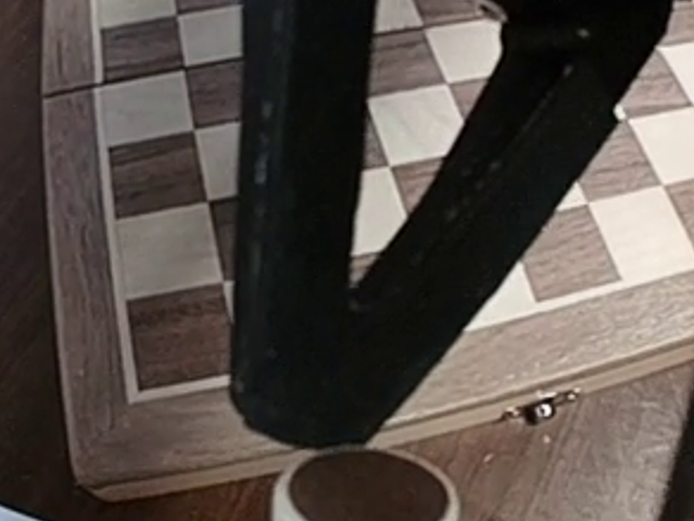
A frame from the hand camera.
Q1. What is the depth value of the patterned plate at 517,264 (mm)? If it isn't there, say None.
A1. None

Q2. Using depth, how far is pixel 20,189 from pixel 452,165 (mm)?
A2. The vector from pixel 20,189 to pixel 452,165 has a length of 234 millimeters.

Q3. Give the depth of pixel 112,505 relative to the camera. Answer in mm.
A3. From where the picture was taken, pixel 112,505 is about 232 millimeters away.

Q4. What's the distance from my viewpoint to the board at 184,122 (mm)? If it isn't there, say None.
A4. Relative to the camera, the board at 184,122 sits at a depth of 270 millimeters.

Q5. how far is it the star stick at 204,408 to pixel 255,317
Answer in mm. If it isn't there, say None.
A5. None

